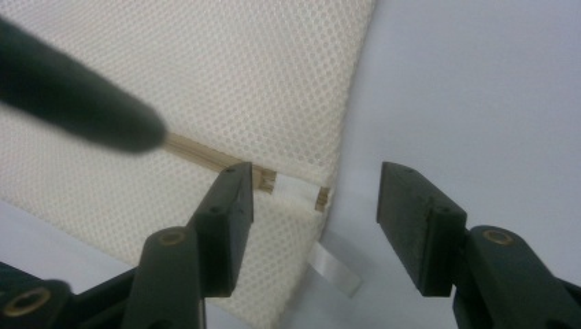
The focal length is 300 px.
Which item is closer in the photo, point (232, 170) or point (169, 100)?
point (232, 170)

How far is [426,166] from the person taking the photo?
0.152 meters

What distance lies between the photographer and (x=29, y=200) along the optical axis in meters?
0.191

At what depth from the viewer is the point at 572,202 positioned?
14.0 centimetres

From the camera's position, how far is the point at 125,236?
0.175m

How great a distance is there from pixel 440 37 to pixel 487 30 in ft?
0.071

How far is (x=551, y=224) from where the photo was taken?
141mm

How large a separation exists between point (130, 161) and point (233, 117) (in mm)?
68

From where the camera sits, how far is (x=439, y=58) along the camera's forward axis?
0.493ft

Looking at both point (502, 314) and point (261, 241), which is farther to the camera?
point (261, 241)

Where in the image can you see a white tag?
(336, 270)

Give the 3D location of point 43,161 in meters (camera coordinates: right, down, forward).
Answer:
(-0.157, -0.002, 0.188)

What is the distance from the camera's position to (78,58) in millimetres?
186

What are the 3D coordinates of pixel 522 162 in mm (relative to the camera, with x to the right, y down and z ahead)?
(113, -1, 143)

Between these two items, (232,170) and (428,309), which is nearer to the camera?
(232,170)

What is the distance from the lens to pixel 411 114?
0.153m

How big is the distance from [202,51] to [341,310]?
0.165 m

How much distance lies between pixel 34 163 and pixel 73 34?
8.6 centimetres
